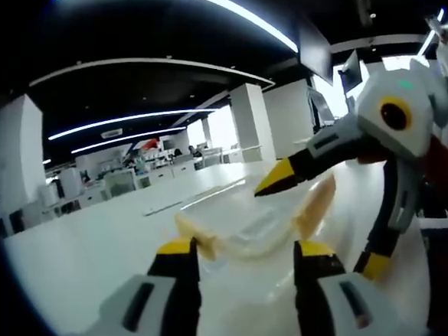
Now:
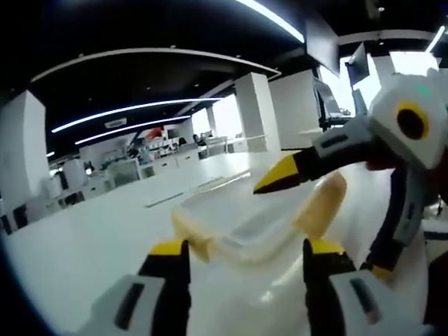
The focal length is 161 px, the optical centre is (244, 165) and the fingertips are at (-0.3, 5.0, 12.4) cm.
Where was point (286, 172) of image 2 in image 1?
[284, 174]
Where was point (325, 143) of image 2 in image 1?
[318, 144]
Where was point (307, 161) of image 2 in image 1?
[302, 162]
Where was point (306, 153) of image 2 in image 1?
[301, 155]
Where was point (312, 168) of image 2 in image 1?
[307, 169]
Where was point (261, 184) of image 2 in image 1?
[261, 186]
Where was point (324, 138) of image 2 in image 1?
[316, 139]
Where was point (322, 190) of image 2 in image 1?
[316, 190]
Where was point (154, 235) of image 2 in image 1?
[155, 240]
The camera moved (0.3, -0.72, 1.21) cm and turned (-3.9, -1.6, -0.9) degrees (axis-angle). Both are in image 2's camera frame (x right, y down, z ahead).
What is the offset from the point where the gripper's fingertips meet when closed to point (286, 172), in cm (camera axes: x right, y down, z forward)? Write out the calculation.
Match in image 1: (284, 174)
Lens distortion: small
With the camera's turn undone = (284, 174) rotated by (3.9, 1.6, 0.9) degrees = (289, 164)
Shift in y = 164 - 172 = -8 px, too small to triangulate
Depth by eye ≈ 14.1 cm
Right of the camera = (x - centre x) · depth / focal length = (286 - 244) · 14.1 / 161 = 3.7 cm
Down from the camera = (y - centre y) · depth / focal length = (172 - 165) · 14.1 / 161 = 0.6 cm
Offset = (right, down, depth) - fingertips = (3.7, 0.6, 14.1) - (-0.3, 5.0, 12.4) = (4.0, -4.4, 1.7) cm
Would closing now pinch that exact spot? no
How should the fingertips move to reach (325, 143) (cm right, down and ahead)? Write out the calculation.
Match in image 1: (318, 144)
Lens distortion: small
With the camera's turn undone = (318, 144) rotated by (3.9, 1.6, 0.9) degrees = (325, 134)
Shift in y = 134 - 143 = -9 px, too small to triangulate
Depth by eye ≈ 13.3 cm
Right of the camera ≈ 7.5 cm
Down from the camera ≈ -2.0 cm
Offset = (right, down, depth) - fingertips = (7.5, -2.0, 13.3) - (-0.3, 5.0, 12.4) = (7.8, -7.0, 0.9) cm
Would closing now pinch that exact spot? no
